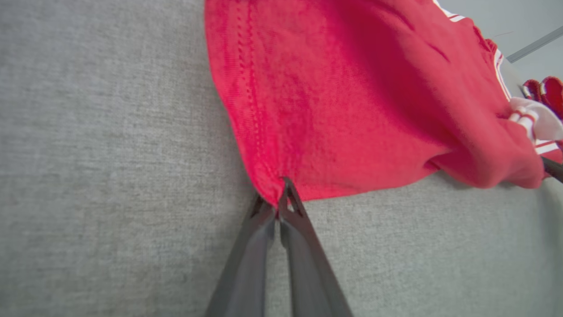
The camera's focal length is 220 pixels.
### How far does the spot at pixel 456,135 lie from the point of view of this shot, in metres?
In camera coordinates, the spot at pixel 456,135 has a depth of 0.127 m.

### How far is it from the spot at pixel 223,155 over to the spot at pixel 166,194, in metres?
The actual distance between the spot at pixel 223,155 and the spot at pixel 166,194 is close to 0.026 m.

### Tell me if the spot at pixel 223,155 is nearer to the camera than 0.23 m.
Yes

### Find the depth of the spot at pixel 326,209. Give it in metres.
The photo places the spot at pixel 326,209 at a depth of 0.110 m.

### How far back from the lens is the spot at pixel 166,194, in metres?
The spot at pixel 166,194 appears at a camera distance of 0.082 m.

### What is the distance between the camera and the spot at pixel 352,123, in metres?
From where the picture was taken, the spot at pixel 352,123 is about 0.122 m away.

